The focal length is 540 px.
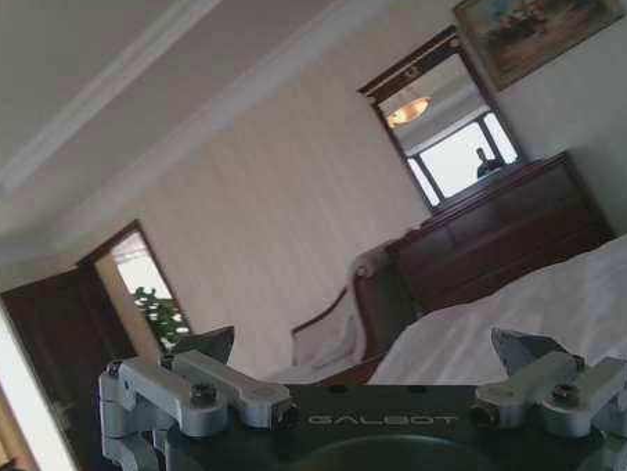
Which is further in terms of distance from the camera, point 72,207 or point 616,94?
point 72,207

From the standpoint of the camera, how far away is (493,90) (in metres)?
3.230

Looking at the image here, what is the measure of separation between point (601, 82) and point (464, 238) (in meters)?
1.195

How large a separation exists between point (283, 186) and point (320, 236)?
1.510ft

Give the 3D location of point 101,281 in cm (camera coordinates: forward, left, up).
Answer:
(502.8, 192.0, -41.9)

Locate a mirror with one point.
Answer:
(449, 141)

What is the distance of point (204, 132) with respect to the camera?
13.690 ft

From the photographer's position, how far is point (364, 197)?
371.4cm

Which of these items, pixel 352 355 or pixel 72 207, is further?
pixel 72 207

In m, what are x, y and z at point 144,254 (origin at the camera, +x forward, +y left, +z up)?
(4.733, 1.445, -0.158)

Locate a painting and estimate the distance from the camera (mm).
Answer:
(537, 4), 3038 mm

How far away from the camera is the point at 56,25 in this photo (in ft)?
8.594

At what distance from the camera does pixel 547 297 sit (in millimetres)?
1192

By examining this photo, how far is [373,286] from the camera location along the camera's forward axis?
317.2 cm

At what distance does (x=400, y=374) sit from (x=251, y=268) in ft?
10.084

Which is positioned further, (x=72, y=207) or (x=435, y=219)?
(x=72, y=207)

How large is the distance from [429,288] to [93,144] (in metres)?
2.468

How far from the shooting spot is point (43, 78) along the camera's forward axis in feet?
9.758

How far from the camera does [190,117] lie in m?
4.082
